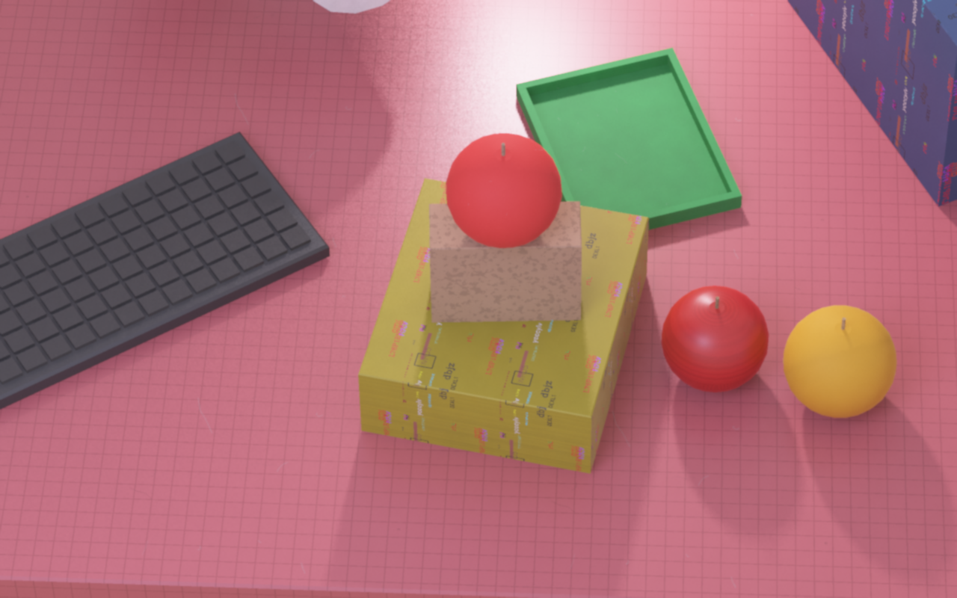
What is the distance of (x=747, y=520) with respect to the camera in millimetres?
2587

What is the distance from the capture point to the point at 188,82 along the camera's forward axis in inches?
112.17

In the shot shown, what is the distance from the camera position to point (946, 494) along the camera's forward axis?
8.527ft

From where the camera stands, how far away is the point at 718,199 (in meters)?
2.752

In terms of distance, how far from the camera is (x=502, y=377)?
2.588 m

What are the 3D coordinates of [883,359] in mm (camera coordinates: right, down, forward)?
(272, 41, 2601)

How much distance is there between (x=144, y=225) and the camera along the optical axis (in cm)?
274.2

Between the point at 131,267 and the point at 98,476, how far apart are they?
0.566 feet

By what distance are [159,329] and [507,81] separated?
0.342m

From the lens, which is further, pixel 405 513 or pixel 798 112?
pixel 798 112

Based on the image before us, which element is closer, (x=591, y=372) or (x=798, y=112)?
(x=591, y=372)

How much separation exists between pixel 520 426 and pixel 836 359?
0.710ft

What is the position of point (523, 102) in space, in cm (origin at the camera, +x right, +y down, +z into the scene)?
(3.3, -14.4, 281.5)

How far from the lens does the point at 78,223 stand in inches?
108.02

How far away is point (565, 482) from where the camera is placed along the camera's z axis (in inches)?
102.72

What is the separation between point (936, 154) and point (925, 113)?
3.1cm
